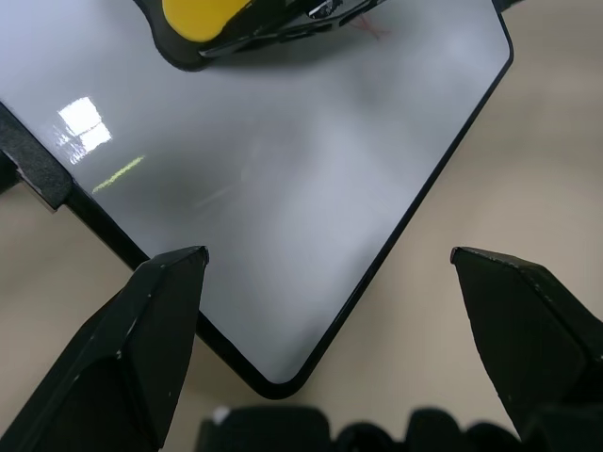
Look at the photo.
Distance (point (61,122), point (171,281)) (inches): 2.2
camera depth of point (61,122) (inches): 3.7
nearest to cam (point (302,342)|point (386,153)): point (302,342)
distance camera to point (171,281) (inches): 3.0
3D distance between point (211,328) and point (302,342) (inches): 1.2
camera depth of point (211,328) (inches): 4.2
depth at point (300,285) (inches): 4.9
